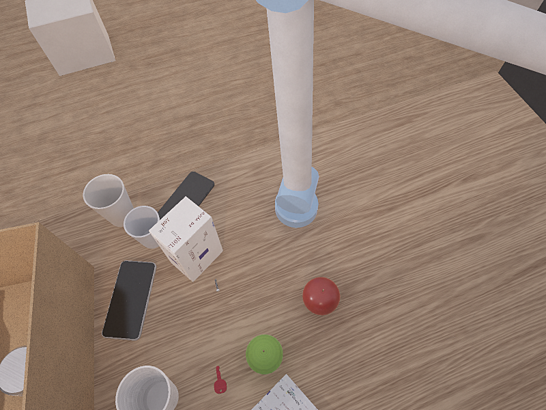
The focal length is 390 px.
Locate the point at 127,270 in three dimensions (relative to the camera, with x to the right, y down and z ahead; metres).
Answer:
(-0.309, 0.138, 0.833)

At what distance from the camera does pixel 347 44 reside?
2364 millimetres

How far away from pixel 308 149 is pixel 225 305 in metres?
0.36

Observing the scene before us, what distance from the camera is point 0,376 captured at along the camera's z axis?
2.326 ft

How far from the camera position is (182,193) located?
0.92m

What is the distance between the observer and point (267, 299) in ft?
2.65

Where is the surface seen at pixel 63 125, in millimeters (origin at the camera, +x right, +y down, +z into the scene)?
(-1124, -426, 2101)

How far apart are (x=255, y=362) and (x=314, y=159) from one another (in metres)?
0.50

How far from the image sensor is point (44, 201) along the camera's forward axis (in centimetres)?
187.8

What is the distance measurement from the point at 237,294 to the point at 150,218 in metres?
0.25

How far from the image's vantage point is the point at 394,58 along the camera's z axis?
2.30 meters

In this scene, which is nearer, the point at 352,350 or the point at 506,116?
the point at 352,350

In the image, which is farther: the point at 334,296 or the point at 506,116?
the point at 506,116

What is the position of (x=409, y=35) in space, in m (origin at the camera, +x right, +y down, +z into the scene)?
(0.830, -1.030, 2.393)

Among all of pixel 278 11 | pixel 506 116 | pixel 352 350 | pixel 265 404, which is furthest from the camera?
pixel 506 116

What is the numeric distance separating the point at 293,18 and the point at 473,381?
0.70 metres

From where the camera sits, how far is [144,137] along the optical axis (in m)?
2.06

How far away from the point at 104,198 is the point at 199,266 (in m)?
0.27

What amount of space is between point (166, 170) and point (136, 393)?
55.03 inches

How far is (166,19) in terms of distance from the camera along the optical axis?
2503 mm

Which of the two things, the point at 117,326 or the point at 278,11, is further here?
the point at 117,326

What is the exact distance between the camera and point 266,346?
703mm

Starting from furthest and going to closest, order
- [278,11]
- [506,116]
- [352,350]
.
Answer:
[506,116], [352,350], [278,11]
